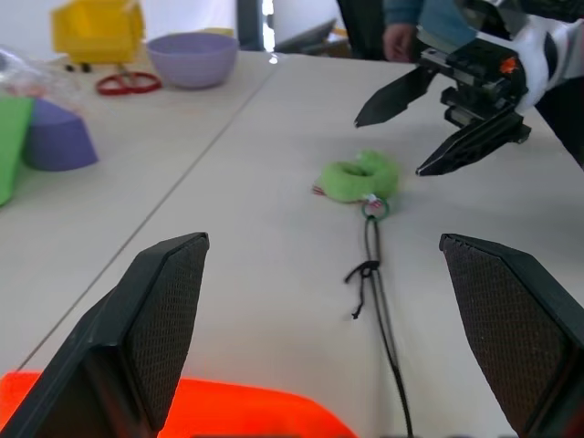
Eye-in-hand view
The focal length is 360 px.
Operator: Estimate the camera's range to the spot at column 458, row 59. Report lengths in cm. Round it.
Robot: Somewhere near 26cm.
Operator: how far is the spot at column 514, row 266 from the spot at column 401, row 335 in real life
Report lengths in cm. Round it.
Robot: Around 14cm, point to point.
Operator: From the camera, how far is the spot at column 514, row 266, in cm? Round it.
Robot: 7cm.
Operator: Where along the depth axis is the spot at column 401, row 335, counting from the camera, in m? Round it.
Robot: It's about 0.20m away.
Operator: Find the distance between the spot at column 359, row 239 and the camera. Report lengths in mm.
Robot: It's roughly 267mm from the lens.
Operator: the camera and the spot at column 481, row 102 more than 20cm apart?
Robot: yes
